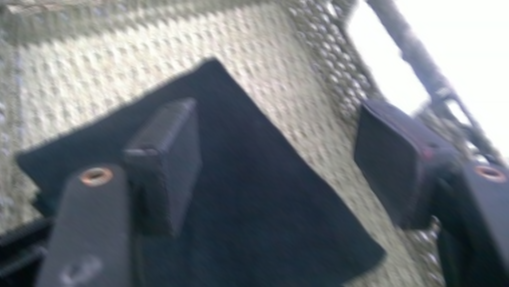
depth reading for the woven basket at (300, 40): 27.9 centimeters
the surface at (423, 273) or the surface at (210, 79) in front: the surface at (423, 273)
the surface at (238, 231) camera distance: 20.6 centimeters
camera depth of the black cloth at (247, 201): 21.5 centimeters
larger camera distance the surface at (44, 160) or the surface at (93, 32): the surface at (93, 32)
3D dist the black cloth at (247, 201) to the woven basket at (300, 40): 16.4 centimeters
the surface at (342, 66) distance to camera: 22.2 centimeters
